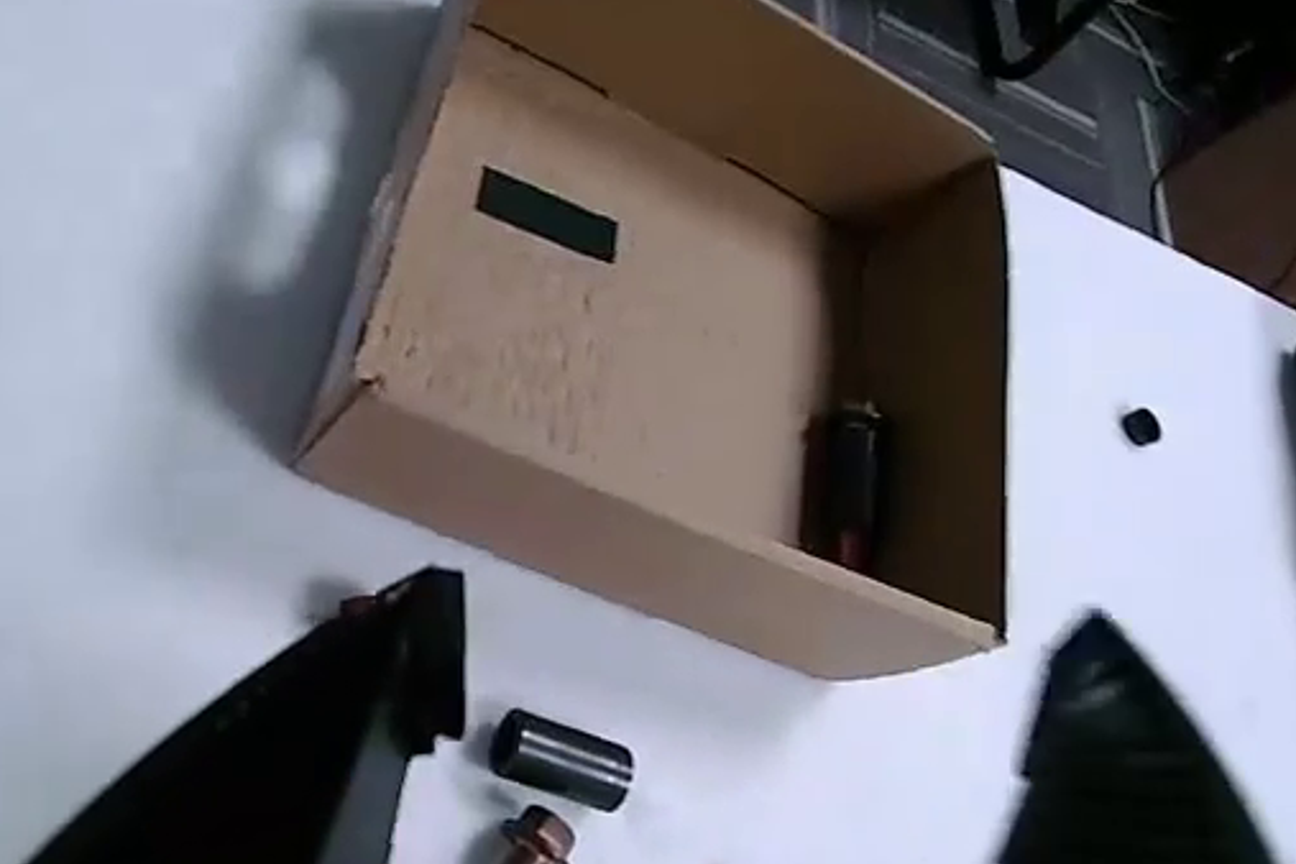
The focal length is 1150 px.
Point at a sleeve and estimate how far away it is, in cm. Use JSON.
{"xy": [563, 760], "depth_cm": 29.3}
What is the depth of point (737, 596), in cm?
31.0
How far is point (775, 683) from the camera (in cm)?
34.9
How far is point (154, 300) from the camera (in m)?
0.307
